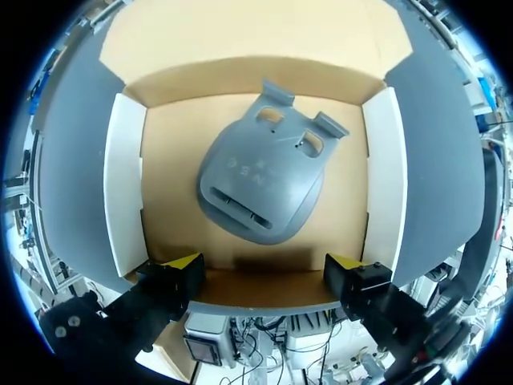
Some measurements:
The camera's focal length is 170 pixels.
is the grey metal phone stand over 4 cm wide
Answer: Yes.
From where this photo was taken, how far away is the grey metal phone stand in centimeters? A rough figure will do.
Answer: 11 cm from the camera.
